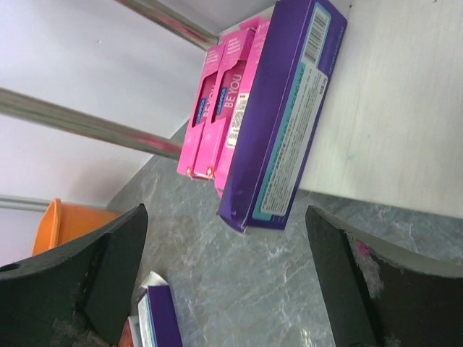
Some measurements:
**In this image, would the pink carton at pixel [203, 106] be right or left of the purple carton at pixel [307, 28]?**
Left

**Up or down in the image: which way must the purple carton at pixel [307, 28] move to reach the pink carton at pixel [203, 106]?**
Down

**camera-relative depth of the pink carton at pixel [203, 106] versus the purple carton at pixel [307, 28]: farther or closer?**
Farther

